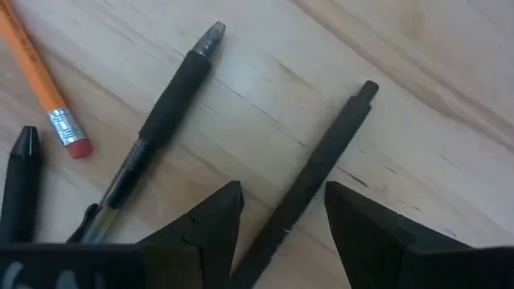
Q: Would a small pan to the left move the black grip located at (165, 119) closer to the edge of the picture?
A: no
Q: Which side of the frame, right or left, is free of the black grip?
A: right
